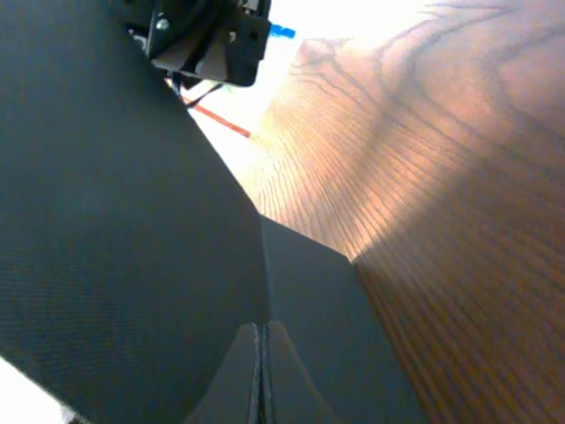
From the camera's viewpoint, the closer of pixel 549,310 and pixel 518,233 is pixel 549,310.
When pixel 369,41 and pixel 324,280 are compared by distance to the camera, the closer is pixel 324,280.
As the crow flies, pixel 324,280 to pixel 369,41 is thirty-five centimetres.
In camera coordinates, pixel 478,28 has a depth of twenty-eight centimetres.
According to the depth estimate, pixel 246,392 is six centimetres from the camera.
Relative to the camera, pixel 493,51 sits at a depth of twenty-six centimetres.
